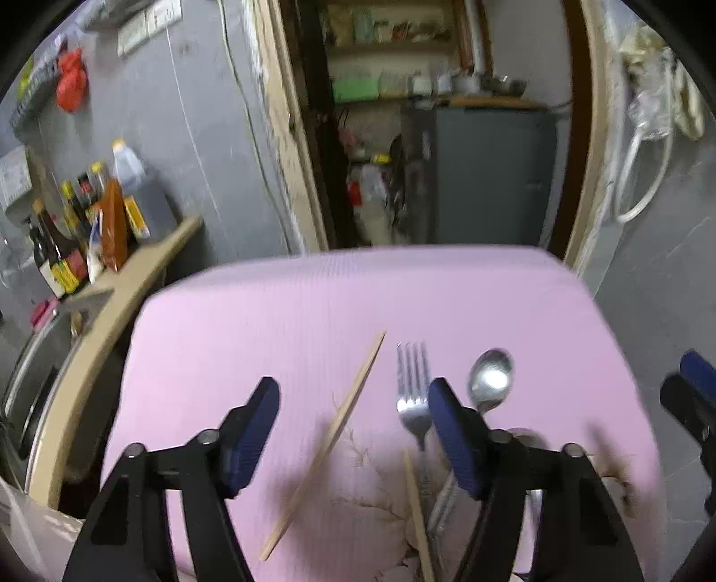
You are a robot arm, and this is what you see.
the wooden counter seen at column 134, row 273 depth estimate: 390 mm.
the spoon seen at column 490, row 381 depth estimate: 179 mm.
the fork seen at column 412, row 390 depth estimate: 190 mm.
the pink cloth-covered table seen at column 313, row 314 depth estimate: 240 mm.
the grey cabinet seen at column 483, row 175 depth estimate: 767 mm.
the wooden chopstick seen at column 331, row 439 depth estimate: 172 mm.
